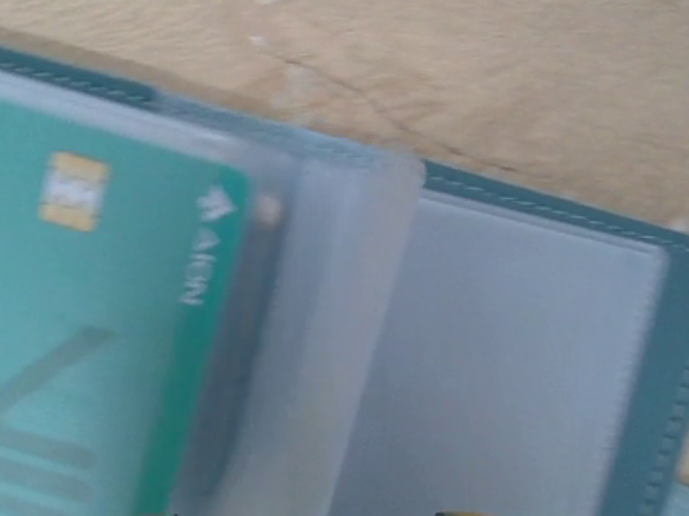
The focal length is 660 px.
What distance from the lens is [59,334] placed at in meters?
0.102

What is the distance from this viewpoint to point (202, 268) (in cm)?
10.3

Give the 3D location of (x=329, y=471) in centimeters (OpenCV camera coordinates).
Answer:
(-0.3, 3.7, 11.1)

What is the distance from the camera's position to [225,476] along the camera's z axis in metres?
0.107

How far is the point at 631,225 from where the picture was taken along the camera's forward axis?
11.0cm

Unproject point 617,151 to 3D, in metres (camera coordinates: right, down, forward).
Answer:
(0.047, -0.018, 0.118)

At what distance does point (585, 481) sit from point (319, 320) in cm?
5.8

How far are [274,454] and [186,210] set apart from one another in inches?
1.67

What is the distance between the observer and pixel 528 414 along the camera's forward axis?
11.8 cm

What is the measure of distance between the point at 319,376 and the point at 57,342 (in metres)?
0.042

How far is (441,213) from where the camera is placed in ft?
0.360

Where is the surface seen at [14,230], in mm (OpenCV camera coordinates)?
(-52, -4, 100)

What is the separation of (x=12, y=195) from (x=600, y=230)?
0.094m

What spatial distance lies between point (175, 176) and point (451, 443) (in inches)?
2.61

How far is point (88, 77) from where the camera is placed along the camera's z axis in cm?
10.8

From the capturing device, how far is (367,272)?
0.356ft

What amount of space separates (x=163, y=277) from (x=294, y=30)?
0.155ft

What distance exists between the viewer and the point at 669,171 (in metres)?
0.119
